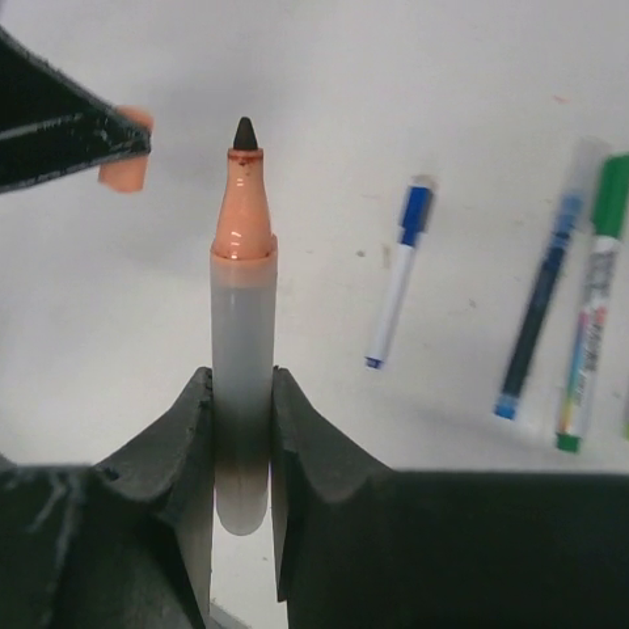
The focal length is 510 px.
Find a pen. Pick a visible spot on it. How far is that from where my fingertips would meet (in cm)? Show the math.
Where the fingertips would meet: at (244, 378), depth ~ 14.9 cm
Pen: at (619, 169), depth ~ 23.3 cm
Forward = object depth - fingertip depth = 23.3 - 14.9 = 8.4 cm
Right of the fingertips ~ 17.2 cm
Down from the fingertips ~ -8.6 cm
Straight-line distance = sqrt(forward**2 + right**2 + down**2) = sqrt(8.4**2 + 17.2**2 + (-8.6)**2) = 21.0 cm
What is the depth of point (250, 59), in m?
0.393
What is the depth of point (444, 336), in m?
0.271
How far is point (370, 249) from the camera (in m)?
0.305
